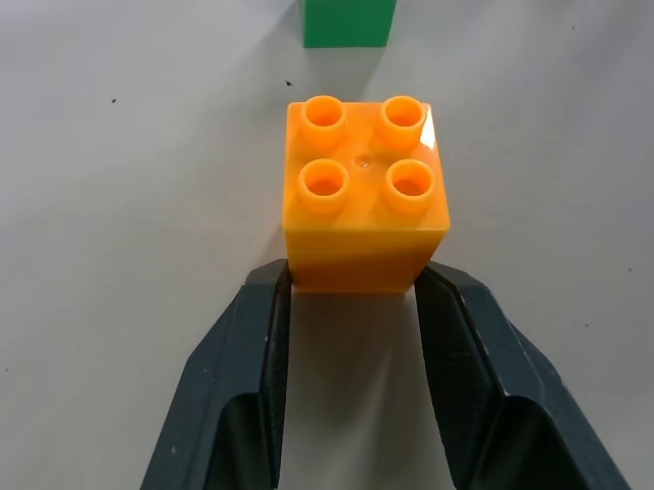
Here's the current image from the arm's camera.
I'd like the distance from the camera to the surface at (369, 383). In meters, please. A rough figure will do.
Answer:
I'd estimate 0.09 meters.
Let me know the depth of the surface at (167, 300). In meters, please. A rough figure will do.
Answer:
Roughly 0.10 meters from the viewpoint.
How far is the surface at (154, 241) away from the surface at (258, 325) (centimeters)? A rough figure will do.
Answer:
I get 6 centimeters.
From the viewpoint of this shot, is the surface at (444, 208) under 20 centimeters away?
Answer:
yes
